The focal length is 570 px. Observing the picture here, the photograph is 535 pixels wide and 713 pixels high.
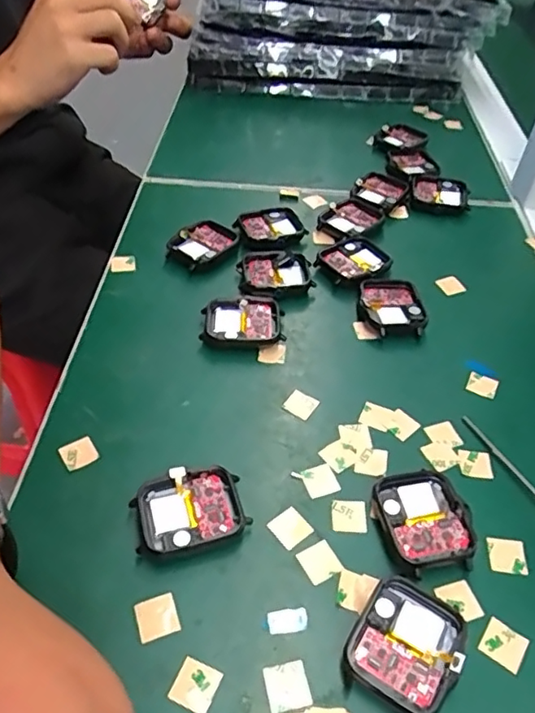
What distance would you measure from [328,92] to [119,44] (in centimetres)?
20.8

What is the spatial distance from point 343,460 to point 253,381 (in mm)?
69

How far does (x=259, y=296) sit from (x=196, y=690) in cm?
21.6

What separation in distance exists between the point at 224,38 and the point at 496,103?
0.942 feet

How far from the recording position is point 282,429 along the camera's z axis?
0.963ft

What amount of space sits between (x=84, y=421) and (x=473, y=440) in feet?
0.649

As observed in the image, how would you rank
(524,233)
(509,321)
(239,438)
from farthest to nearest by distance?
1. (524,233)
2. (509,321)
3. (239,438)

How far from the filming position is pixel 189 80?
596 millimetres

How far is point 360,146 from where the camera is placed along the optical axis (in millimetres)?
517

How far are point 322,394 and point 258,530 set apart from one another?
0.085 meters

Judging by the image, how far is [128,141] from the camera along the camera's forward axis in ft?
2.769

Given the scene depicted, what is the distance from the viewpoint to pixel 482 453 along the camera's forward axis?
28.3cm

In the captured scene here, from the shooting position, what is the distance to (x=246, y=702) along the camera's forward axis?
205 mm

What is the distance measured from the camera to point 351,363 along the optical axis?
32.6 cm

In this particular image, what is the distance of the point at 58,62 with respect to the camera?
508mm

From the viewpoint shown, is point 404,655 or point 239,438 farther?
point 239,438

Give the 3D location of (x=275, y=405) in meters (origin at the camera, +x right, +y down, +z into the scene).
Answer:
(0.004, 0.026, 0.304)

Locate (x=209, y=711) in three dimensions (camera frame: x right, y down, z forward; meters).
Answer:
(-0.021, 0.127, 0.203)

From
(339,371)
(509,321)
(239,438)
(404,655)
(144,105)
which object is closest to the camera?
(404,655)

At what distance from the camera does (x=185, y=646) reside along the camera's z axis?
0.218 meters

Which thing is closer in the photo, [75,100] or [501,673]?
[501,673]

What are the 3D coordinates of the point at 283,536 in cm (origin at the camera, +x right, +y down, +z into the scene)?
(0.7, 7.9, 25.0)
